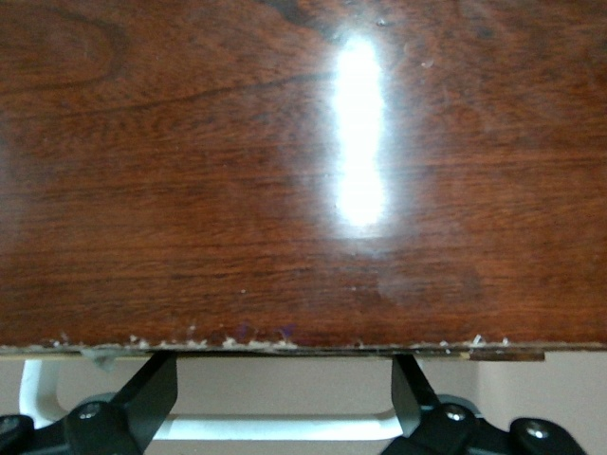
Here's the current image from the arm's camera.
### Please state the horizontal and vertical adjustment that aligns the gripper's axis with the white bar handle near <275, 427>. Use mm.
3 mm to the left, 19 mm down.

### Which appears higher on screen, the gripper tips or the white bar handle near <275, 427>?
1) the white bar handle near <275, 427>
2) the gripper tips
2

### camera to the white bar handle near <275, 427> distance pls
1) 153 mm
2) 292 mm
1

